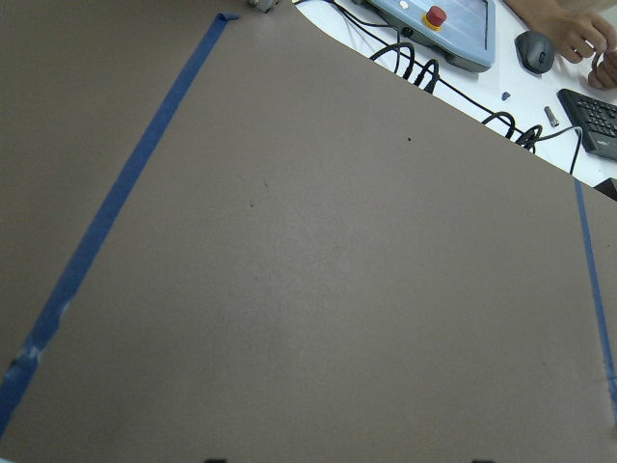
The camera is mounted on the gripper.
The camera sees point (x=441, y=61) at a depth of seventy centimetres.
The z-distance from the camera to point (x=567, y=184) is forty-eight centimetres.
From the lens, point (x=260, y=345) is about twenty-five centimetres away.
